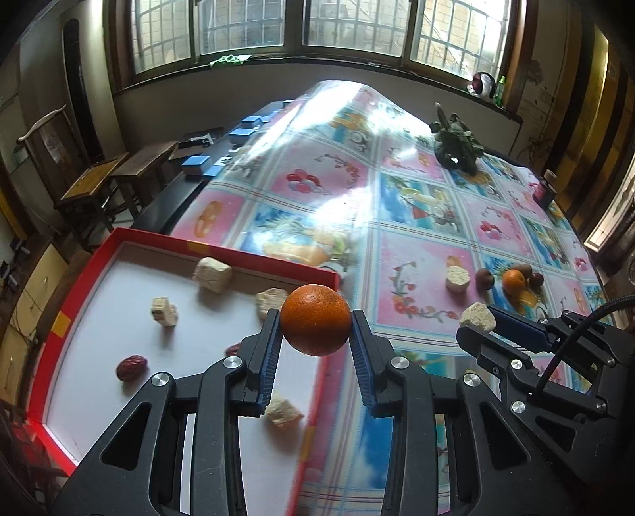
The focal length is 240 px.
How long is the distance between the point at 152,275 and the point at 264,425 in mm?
179

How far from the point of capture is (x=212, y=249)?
213 mm

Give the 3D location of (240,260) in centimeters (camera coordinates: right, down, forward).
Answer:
(-6.7, 0.1, 21.6)

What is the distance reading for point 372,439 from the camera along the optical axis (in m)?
0.144

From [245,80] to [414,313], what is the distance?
1.405 m

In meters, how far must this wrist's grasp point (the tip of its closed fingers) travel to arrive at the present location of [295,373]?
0.067

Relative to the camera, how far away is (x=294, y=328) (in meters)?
0.104

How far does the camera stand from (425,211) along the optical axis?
12.55 inches

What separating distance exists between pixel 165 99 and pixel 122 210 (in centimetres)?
83.8

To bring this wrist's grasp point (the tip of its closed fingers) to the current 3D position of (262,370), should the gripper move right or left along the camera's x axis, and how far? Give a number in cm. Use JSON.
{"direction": "left", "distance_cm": 1.8}

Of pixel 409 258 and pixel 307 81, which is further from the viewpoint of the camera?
pixel 307 81

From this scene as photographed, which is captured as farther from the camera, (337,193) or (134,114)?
(134,114)

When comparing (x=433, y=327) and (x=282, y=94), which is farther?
(x=282, y=94)

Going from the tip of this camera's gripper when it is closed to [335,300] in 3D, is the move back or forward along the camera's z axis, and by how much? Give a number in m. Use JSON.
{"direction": "back", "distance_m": 0.021}

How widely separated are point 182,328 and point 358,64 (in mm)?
1328

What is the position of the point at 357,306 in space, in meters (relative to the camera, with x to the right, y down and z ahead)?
(0.040, 0.043, 0.220)

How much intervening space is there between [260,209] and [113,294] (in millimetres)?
201

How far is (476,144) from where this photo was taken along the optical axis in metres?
0.433

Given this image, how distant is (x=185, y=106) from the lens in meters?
1.150

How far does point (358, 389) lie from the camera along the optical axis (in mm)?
171

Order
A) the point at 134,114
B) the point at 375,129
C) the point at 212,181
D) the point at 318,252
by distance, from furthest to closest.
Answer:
1. the point at 134,114
2. the point at 375,129
3. the point at 212,181
4. the point at 318,252

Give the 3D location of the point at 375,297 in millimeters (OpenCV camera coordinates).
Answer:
(58, 37, 228)

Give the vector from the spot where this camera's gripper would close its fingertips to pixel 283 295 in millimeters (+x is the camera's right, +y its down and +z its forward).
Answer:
(-25, -6, 69)

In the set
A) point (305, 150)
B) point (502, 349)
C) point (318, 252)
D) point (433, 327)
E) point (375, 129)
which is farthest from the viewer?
point (375, 129)

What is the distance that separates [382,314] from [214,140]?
116.9 cm

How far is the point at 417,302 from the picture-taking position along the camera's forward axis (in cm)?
22.6

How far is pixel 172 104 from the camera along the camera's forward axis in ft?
3.705
